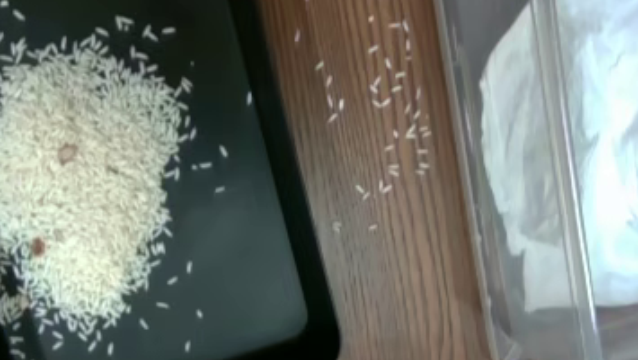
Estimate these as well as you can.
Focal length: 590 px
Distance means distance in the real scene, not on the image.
**How far does the spot at pixel (353, 216) sit from the spot at pixel (76, 166)?**
Approximately 156 millimeters.

**Depth to the spot at pixel (353, 216), please.**
Approximately 343 millimeters.

**At what distance from the camera does the spot at pixel (392, 256) appear?**
Approximately 352 millimeters.

**Distance of the spot at pixel (439, 337) from camera < 700 millimeters? Write 1 for yes and 0 for no.**
1

**Work out how far the spot at pixel (234, 125) is from the camera's viewpoint.**
Approximately 320 millimeters.

**Does the gap between the lens and the spot at pixel (76, 166) exceed 390 millimeters? Write 1 for yes and 0 for no.**
0

